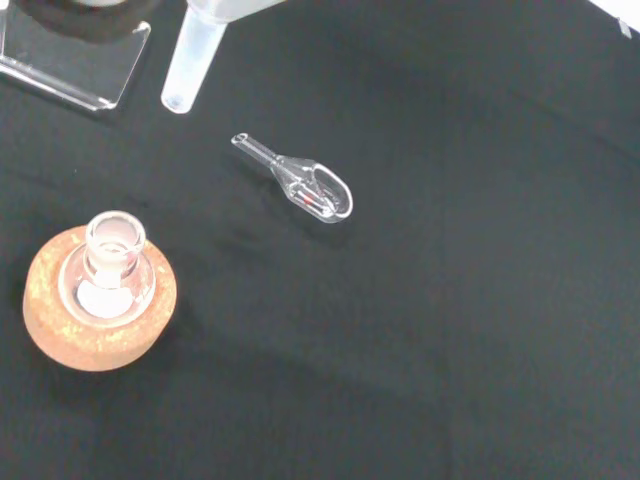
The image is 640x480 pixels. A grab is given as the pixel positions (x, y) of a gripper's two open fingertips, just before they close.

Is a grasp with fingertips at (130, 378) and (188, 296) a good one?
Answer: No

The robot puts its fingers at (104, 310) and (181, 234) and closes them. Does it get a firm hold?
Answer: No

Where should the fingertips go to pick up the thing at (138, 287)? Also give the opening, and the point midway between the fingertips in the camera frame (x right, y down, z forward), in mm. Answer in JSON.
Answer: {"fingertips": [[28, 257], [176, 273]], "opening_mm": 73, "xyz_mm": [-111, 13, 317]}

